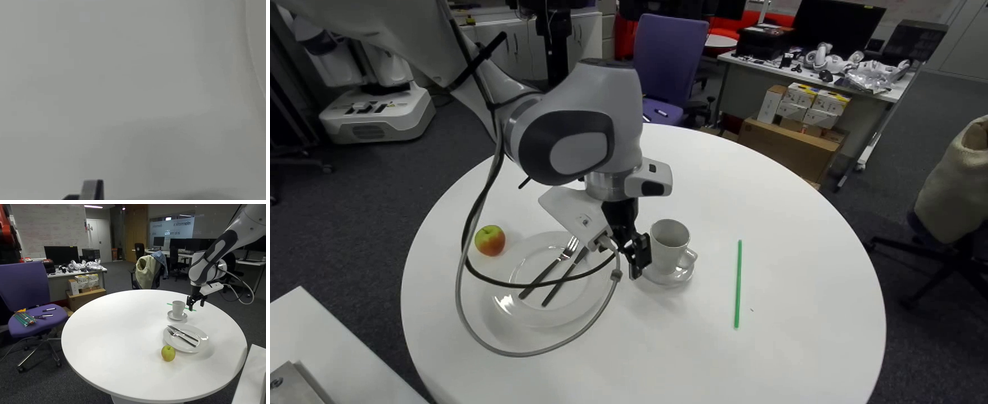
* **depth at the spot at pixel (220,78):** 0.282m
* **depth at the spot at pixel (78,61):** 0.292m
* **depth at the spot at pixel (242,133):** 0.288m
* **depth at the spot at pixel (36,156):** 0.312m
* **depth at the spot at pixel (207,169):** 0.297m
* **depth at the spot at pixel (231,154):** 0.292m
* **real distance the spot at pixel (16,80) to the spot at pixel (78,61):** 0.045m
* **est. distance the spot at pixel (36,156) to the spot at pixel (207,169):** 0.120m
